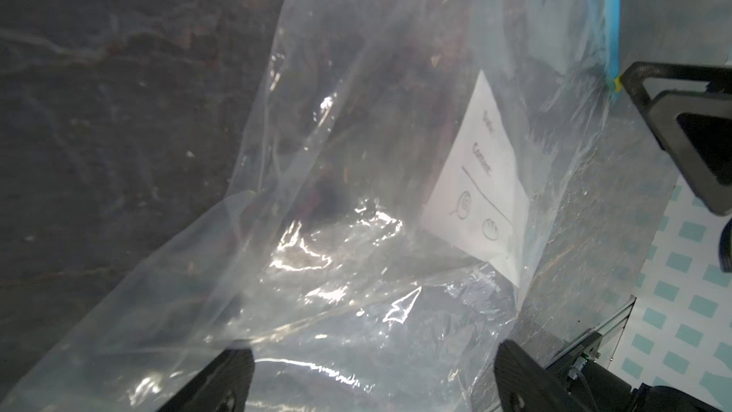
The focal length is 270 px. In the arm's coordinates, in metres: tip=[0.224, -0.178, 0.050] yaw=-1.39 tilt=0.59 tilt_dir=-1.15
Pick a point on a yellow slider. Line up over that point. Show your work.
Yellow slider: at (617, 84)
Going straight down, the gripper lands at: (321, 292)
Error right in the picture ≈ 0.282 m
Error up in the picture ≈ 0.094 m
Picture right, in the arm's axes = (cos(yaw), sin(yaw)) = (cos(-1.39), sin(-1.39)) = (0.180, -0.984)
Picture up, in the arm's axes = (-sin(yaw), cos(yaw)) = (0.984, 0.180)
Move = error right * picture right + error up * picture up = 0.282 * (0.180, -0.984) + 0.094 * (0.984, 0.180) = (0.143, -0.261) m
Target = tip + move = (0.224, -0.178) + (0.143, -0.261) = (0.367, -0.439) m
Distance to move = sqrt(0.143^2 + (-0.261)^2) = 0.298 m
Lined up before the move (within 0.02 m)? 0.298 >= 0.02, so no
